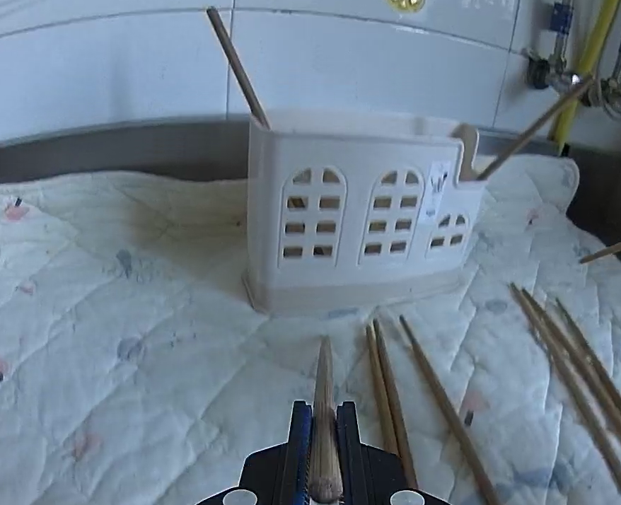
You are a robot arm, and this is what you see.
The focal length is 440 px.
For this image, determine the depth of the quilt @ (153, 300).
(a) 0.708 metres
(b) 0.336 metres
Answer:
(b) 0.336 metres
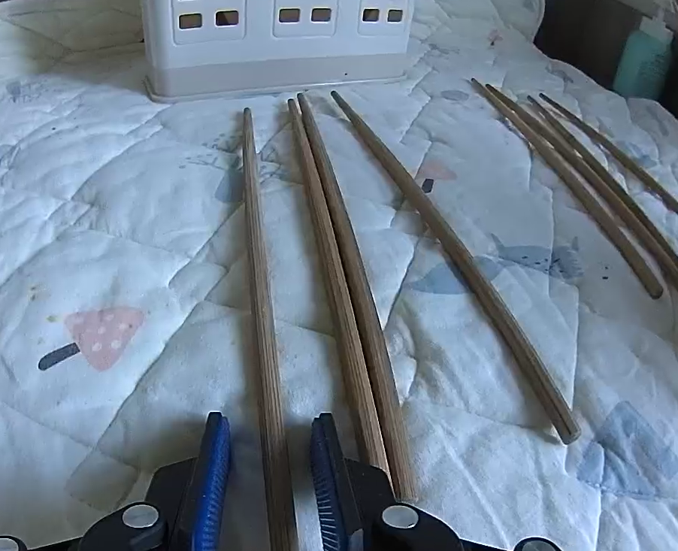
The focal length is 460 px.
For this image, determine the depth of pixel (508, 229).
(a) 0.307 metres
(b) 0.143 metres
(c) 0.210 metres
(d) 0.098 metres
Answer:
(c) 0.210 metres
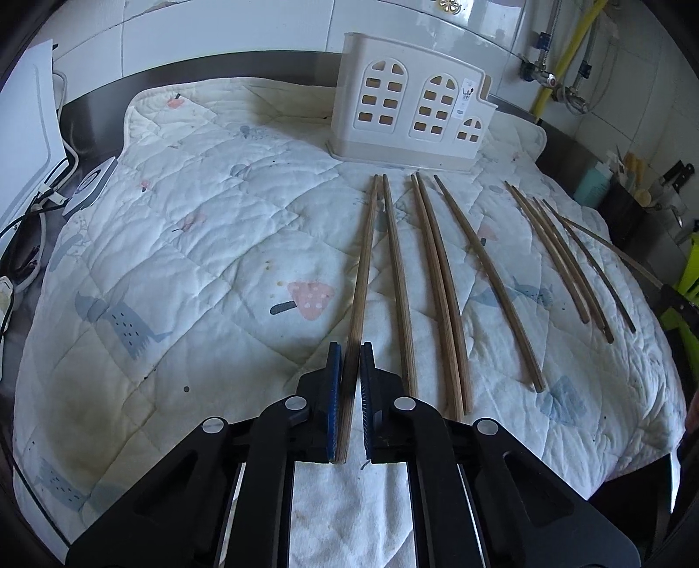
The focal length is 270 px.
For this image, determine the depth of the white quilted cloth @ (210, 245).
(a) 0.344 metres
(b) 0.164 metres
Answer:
(b) 0.164 metres
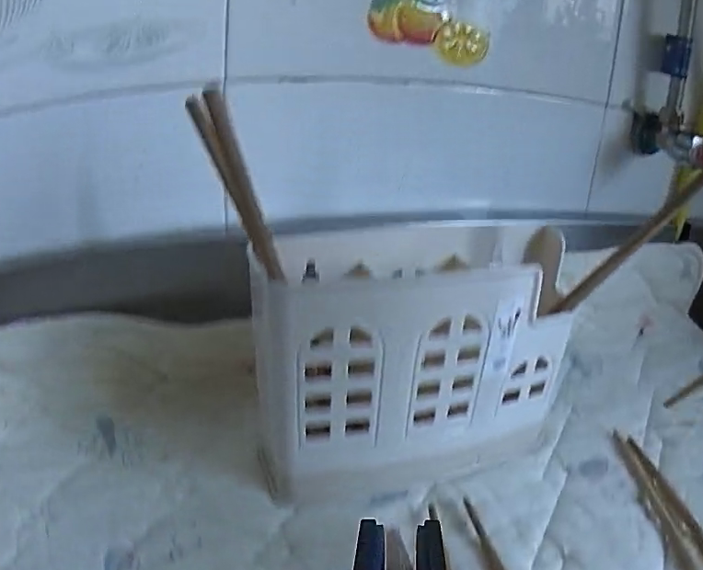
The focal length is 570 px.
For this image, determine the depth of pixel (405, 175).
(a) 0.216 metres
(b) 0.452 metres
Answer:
(b) 0.452 metres
